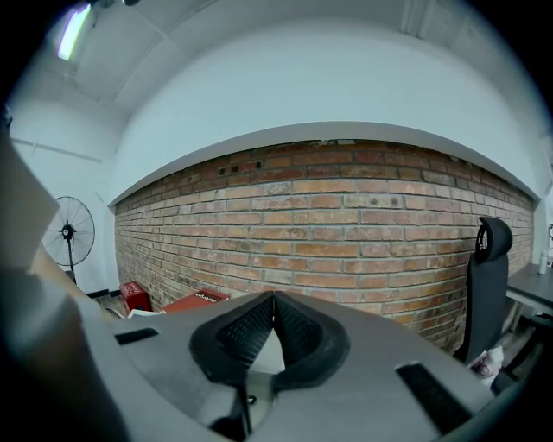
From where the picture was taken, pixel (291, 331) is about 7.6 cm away.
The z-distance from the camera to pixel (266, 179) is 50.1 cm.
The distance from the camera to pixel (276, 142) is 43.6 cm.
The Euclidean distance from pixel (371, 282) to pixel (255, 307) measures 48.5 cm.
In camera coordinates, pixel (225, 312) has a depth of 6.6 cm.
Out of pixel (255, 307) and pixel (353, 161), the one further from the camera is pixel (353, 161).
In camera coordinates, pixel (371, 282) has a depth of 37.7 cm.
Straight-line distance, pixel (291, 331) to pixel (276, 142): 51.6 cm.
